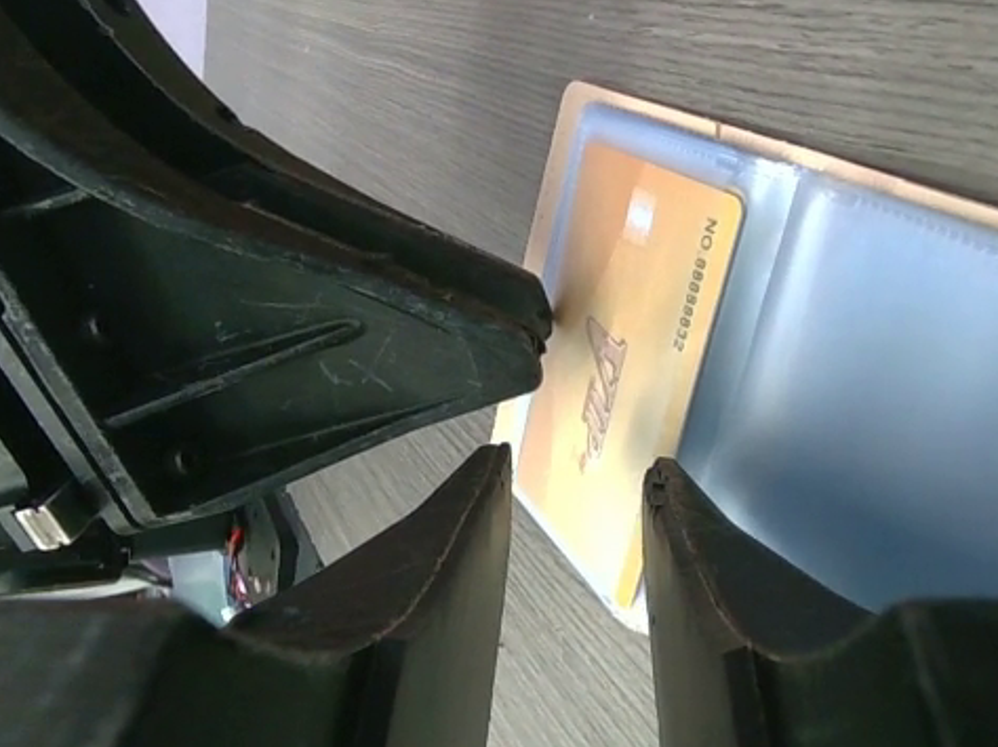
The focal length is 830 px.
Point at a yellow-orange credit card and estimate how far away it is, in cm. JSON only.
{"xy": [653, 232], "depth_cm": 16.4}
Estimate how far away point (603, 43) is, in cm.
18.8
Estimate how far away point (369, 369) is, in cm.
16.2
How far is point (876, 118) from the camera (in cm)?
12.8
